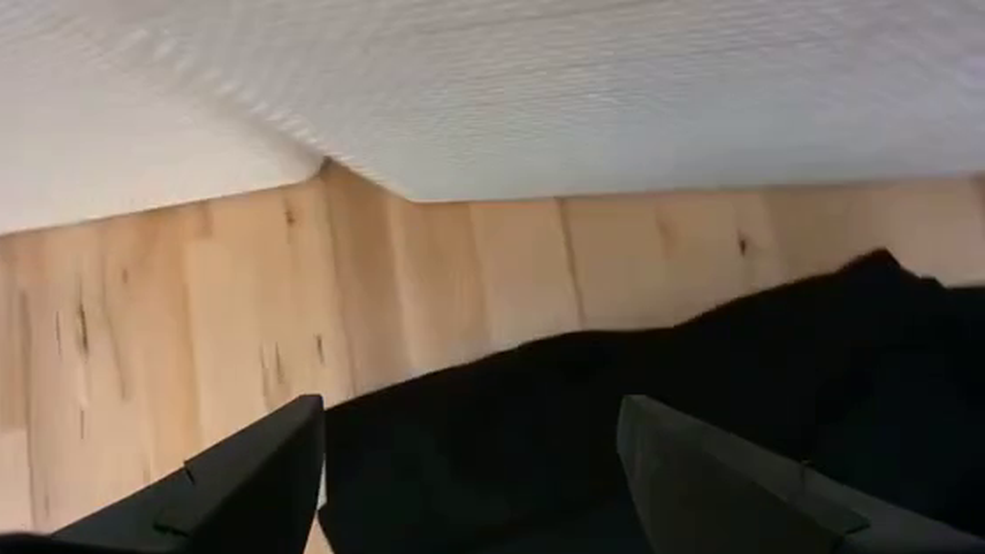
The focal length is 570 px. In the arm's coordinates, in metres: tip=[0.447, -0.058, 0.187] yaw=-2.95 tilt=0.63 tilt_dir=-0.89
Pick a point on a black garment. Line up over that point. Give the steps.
Black garment: at (473, 452)
Going straight down, the gripper lands at: (564, 432)
Gap right in the image: about -0.043 m
Gap up in the image: about -0.009 m
Image right, in the arm's axes = (cos(yaw), sin(yaw)) = (cos(-2.95), sin(-2.95)) = (-0.982, -0.190)
Image up, in the arm's axes = (-sin(yaw), cos(yaw)) = (0.190, -0.982)
Move = gap right * image right + gap up * image up = -0.043 * (-0.982, -0.190) + (-0.009) * (0.190, -0.982) = (0.041, 0.017) m
Goal = tip + move = (0.447, -0.058) + (0.041, 0.017) = (0.488, -0.041) m
Distance to move = sqrt(0.041^2 + 0.017^2) = 0.044 m
Lined up before moving (within 0.02 m)? 0.044 >= 0.02, so no
